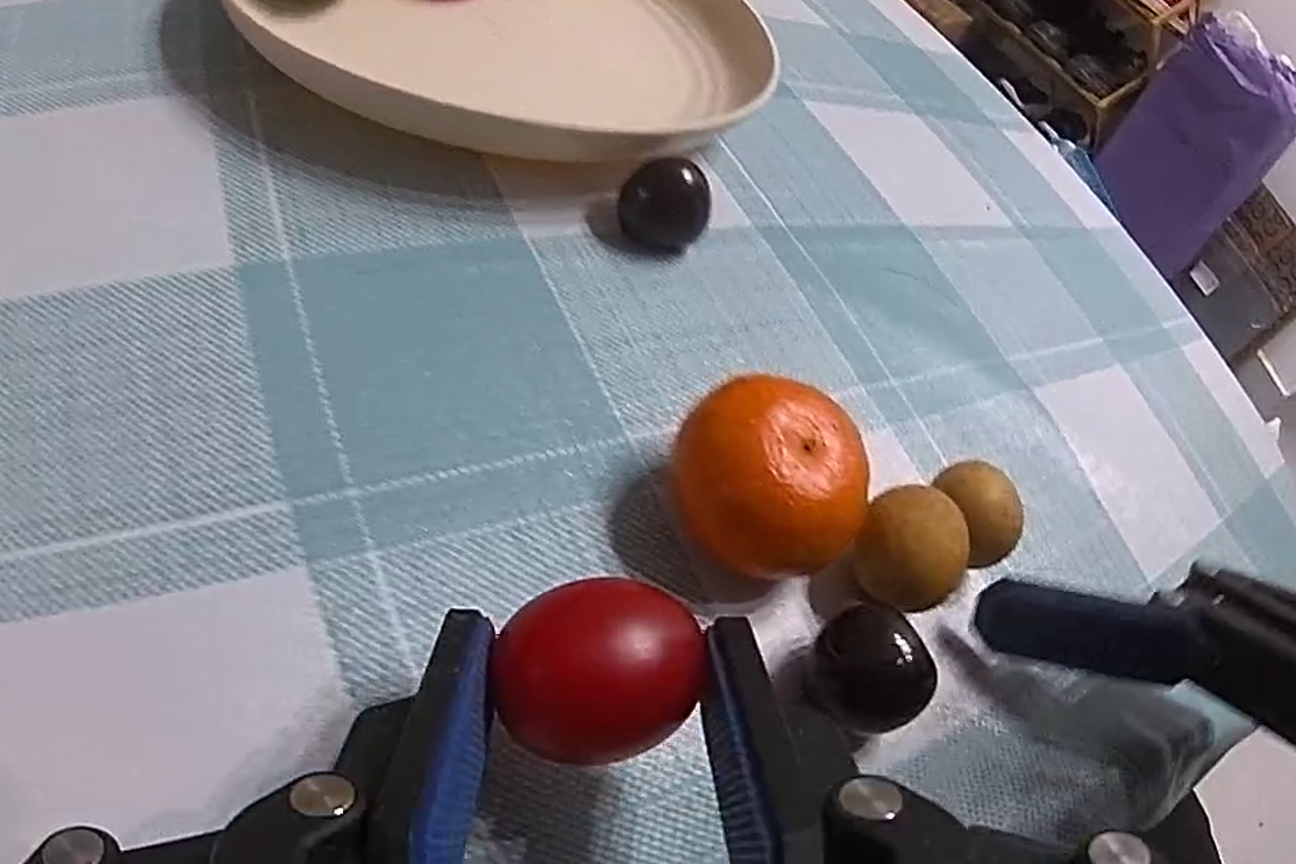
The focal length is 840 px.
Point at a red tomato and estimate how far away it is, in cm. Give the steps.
Position in the image: (601, 664)
Endpoints: (569, 583), (627, 756)
Size in the image = √((627 − 569)² + (756 − 583)²) = 182 px
Real size ≈ 2.6 cm
Distance from the camera = focal length × real size / size in the image = 840 × 2.6 / 182 = 12.0 cm
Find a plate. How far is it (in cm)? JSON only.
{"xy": [630, 56], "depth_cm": 27.9}
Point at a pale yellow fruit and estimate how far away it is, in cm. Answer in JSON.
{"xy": [994, 510], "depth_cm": 17.3}
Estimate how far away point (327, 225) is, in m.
0.19
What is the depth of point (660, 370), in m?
0.20
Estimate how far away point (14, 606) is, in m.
0.12
